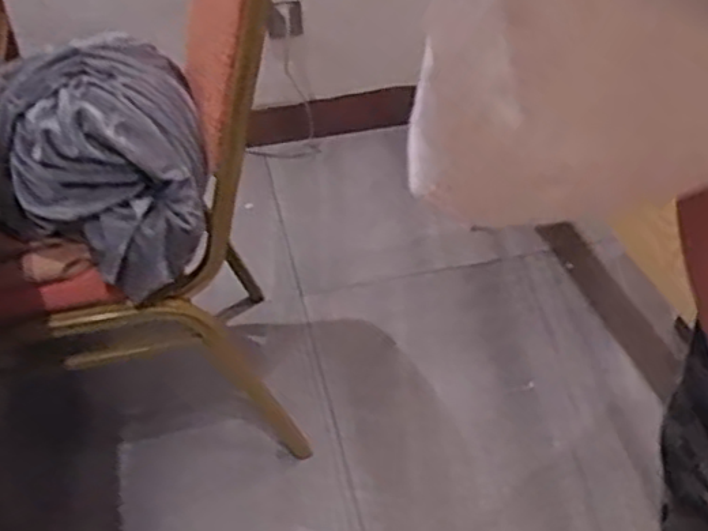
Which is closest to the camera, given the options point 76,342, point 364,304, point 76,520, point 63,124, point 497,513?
point 63,124

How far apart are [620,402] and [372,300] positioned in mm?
510

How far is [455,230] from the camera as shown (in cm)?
180.5

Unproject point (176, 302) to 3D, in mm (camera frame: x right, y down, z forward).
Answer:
(-240, 51, 1141)

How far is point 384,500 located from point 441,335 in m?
0.33

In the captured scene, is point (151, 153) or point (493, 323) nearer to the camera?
point (151, 153)

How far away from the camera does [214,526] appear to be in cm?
125.9

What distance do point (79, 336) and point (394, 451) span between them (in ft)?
1.77

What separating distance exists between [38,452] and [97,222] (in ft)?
1.73

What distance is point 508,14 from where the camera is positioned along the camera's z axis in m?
0.23

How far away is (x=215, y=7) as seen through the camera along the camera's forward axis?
3.737ft

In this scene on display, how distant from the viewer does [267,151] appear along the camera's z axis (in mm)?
1966

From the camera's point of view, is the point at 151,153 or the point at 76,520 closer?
the point at 151,153

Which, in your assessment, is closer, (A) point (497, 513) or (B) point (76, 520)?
(A) point (497, 513)

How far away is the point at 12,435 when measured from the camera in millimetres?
1326

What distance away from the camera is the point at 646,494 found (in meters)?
1.31

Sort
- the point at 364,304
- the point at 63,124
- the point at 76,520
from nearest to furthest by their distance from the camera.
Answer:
the point at 63,124
the point at 76,520
the point at 364,304

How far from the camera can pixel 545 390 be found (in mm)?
1465

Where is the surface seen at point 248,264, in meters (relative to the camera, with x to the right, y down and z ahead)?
(-0.214, -0.001, 1.714)

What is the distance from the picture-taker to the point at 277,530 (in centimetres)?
126.4

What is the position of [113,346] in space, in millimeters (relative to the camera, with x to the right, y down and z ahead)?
(-324, 109, 1140)

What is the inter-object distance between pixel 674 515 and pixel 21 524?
1.16 meters

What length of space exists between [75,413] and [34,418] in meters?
0.08
